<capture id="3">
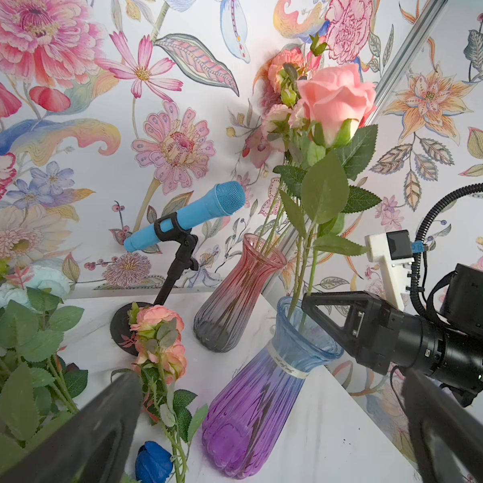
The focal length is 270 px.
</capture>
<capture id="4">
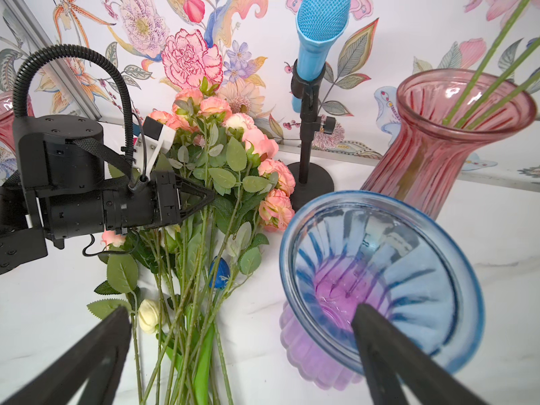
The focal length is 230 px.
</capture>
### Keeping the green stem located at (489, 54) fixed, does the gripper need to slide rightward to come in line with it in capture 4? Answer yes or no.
Yes.

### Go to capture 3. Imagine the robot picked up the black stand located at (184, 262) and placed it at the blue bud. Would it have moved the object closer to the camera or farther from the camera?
Closer.

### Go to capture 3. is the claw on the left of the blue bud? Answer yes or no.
No.

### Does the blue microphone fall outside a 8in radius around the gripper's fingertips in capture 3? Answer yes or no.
Yes.

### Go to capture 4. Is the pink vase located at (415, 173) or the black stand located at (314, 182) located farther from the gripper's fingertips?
The black stand.

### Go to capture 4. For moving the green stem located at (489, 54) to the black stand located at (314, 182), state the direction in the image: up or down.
Down.

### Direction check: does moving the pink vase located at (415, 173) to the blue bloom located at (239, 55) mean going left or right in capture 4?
Left.

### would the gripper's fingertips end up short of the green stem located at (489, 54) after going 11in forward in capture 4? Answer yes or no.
No.

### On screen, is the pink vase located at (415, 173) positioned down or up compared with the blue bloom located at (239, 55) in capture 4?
Down.

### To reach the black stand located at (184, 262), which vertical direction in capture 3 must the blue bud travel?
Up.

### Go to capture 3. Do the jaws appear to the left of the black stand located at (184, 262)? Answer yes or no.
No.

